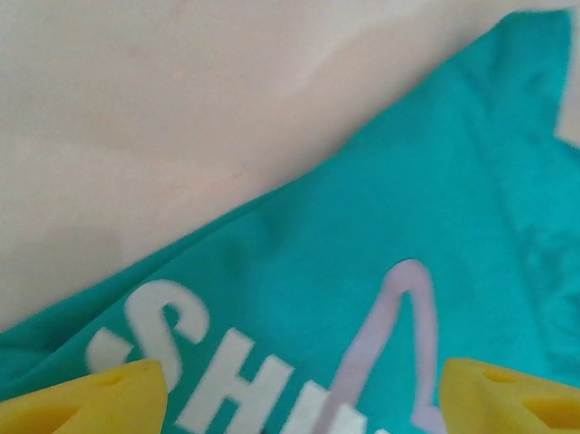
Point to the printed t-shirt, then give the depth in cm.
column 376, row 227, 15.3 cm
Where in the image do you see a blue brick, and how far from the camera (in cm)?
blue brick not found
